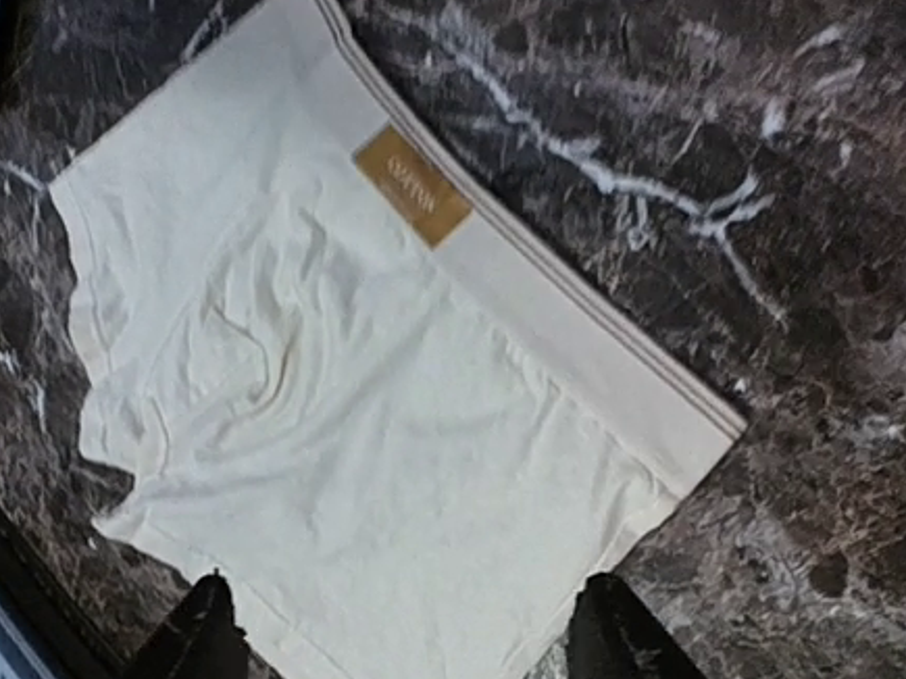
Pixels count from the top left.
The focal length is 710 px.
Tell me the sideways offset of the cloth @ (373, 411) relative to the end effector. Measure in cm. 1.3 cm left
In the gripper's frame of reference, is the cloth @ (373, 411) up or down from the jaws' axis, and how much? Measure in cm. 8.4 cm down
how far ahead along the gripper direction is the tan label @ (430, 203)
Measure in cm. approximately 21.4 cm
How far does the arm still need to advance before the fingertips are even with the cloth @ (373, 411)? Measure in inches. approximately 6.8 in
